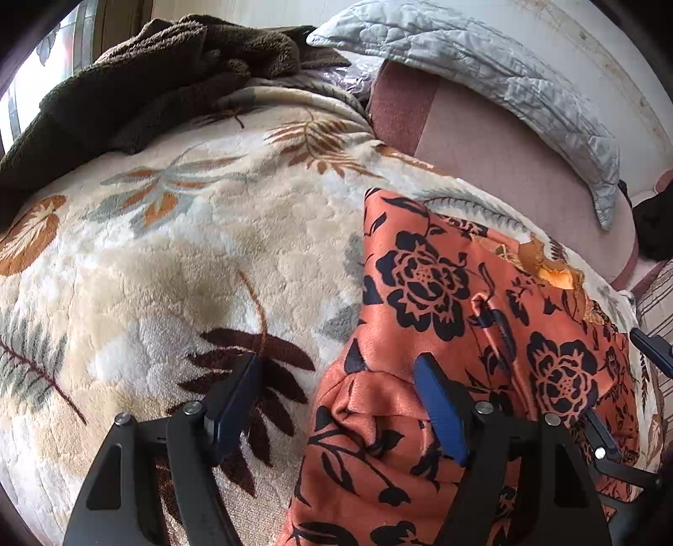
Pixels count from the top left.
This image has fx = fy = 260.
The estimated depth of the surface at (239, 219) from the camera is 170 mm.
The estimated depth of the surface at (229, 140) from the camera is 236 mm.
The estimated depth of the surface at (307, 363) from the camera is 132 mm.
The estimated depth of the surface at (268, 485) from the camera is 91 mm.
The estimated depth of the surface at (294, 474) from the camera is 98 mm.
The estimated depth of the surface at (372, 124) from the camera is 387 mm.
